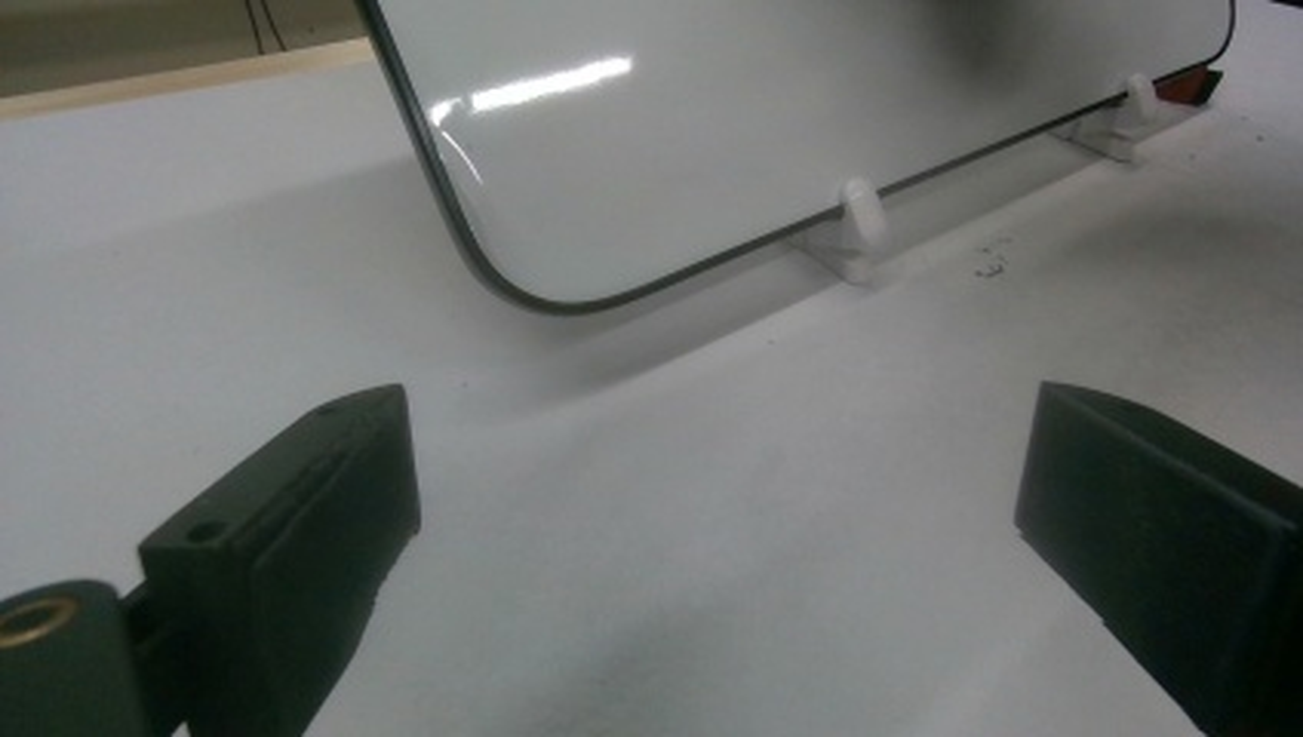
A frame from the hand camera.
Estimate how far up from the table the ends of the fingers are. Approximately 6 centimeters
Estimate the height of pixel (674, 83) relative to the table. Approximately 7 centimeters
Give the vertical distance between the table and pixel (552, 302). Approximately 3 centimeters
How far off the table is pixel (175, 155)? Approximately 0 centimeters
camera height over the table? Approximately 15 centimeters
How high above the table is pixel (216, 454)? Approximately 0 centimeters
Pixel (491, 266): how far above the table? Approximately 4 centimeters
